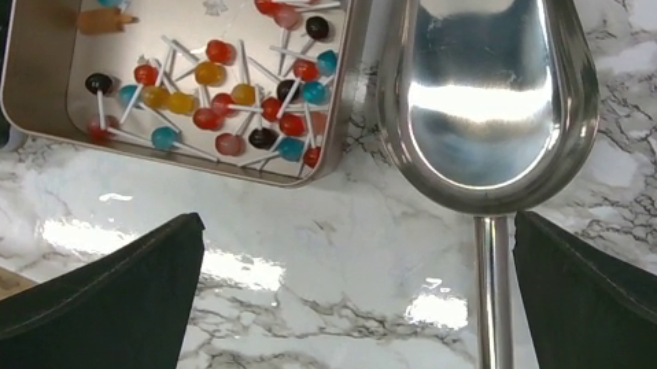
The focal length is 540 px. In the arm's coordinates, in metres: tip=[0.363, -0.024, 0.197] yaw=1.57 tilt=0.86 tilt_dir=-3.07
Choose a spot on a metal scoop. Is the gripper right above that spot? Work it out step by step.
Metal scoop: pixel (488, 96)
Spot straight below the gripper: (395, 183)
Offset right in the image ~ 0.055 m
Offset up in the image ~ 0.049 m
Image right, in the arm's axes = (cos(yaw), sin(yaw)) = (cos(1.57), sin(1.57)) = (0.001, 1.000)
Image up, in the arm's axes = (-sin(yaw), cos(yaw)) = (-1.000, 0.001)
Move = offset right * image right + offset up * image up = 0.055 * (0.001, 1.000) + 0.049 * (-1.000, 0.001) = (-0.049, 0.055) m
New position = tip + move = (0.363, -0.024) + (-0.049, 0.055) = (0.314, 0.031) m
Distance to move = sqrt((-0.049)**2 + 0.055**2) = 0.074 m
Lined up (within 0.02 m)? 0.074 >= 0.02, so no
